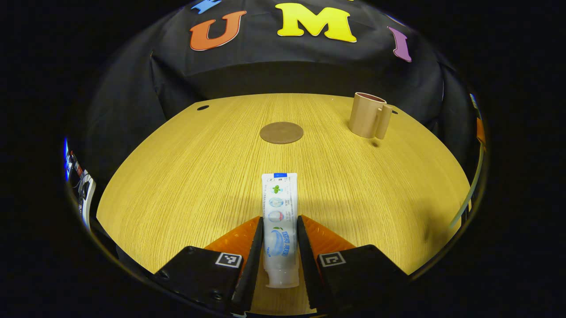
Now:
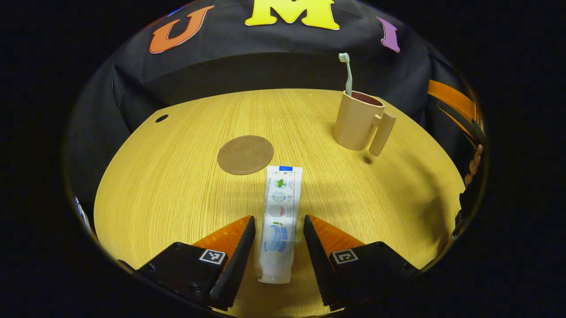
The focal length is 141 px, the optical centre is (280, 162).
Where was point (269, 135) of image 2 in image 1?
[299, 123]
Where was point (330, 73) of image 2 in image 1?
[349, 82]
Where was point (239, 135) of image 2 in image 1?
[276, 121]
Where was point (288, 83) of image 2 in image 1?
[314, 89]
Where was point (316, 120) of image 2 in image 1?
[336, 116]
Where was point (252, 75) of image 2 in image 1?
[284, 80]
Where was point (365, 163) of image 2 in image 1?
[373, 146]
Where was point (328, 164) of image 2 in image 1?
[344, 143]
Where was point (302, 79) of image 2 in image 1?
[326, 86]
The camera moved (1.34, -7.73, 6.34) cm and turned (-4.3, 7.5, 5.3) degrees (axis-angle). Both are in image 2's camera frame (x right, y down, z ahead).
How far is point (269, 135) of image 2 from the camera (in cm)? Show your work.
In image 1: (299, 123)
Lens distortion: too large to triangulate
Depth ≈ 26.2 cm
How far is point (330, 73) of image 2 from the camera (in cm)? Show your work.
In image 1: (349, 82)
Lens distortion: too large to triangulate
Depth ≈ 41.6 cm
